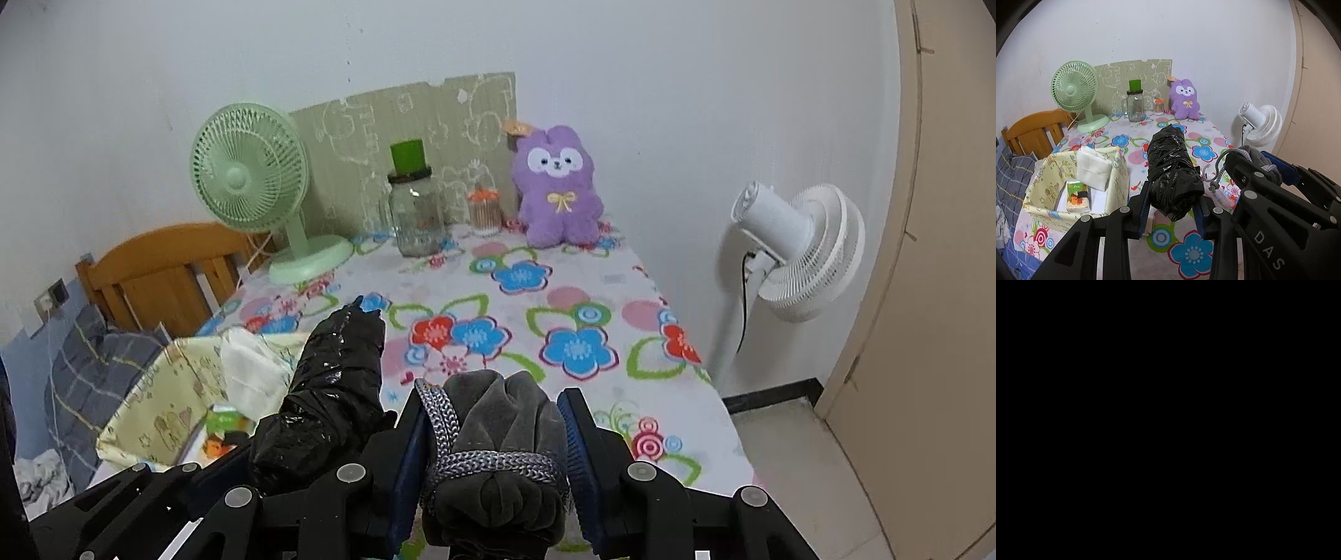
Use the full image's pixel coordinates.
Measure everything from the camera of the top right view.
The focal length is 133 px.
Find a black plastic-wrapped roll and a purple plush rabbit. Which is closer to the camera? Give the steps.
Black plastic-wrapped roll: pixel (1170, 163), depth ≈ 11.7 cm
Purple plush rabbit: pixel (1186, 99), depth ≈ 57.6 cm
Depths: 11.7 < 57.6
Answer: black plastic-wrapped roll
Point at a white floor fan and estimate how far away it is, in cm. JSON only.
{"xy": [1259, 122], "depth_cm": 63.8}
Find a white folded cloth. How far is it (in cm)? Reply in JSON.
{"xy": [1093, 168], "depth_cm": 22.7}
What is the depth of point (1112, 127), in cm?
53.7
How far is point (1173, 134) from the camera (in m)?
0.141
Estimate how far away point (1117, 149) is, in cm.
24.5
